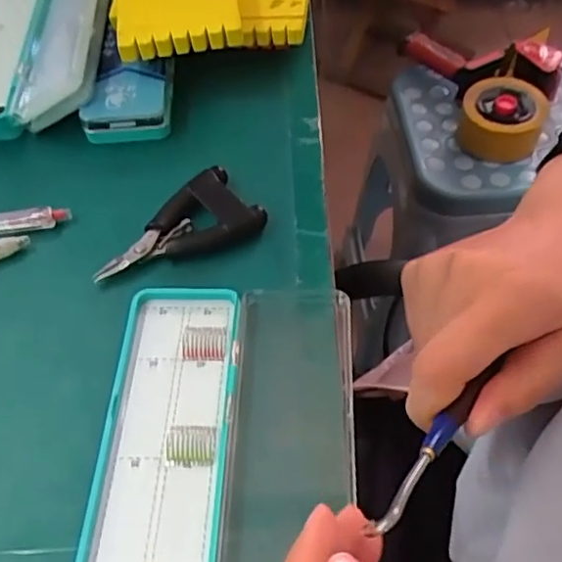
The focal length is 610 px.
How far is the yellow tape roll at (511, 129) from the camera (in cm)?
75.4
